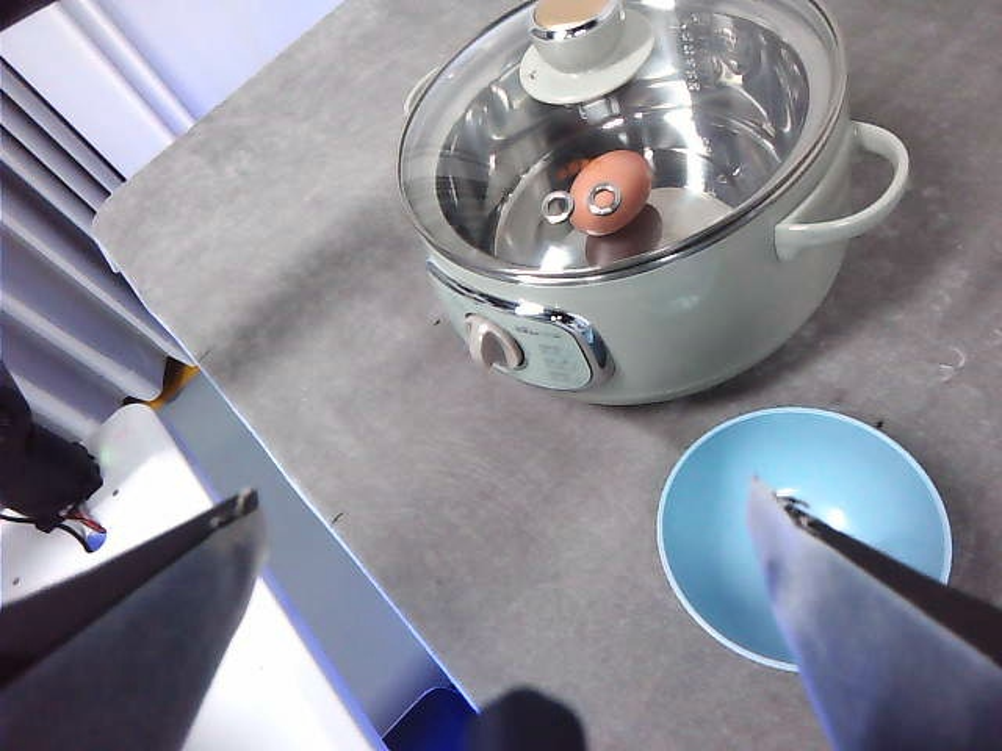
Operator: Which is the more faraway one, the bowl @ <865, 485> or the brown egg @ <620, 171>?
Robot: the brown egg
Operator: Quick one: is the brown egg @ <620, 171> under 4 cm wide?
Robot: no
Operator: what is distance of the lid to the camera
I need it in centimetres.
Robot: 42.5 cm
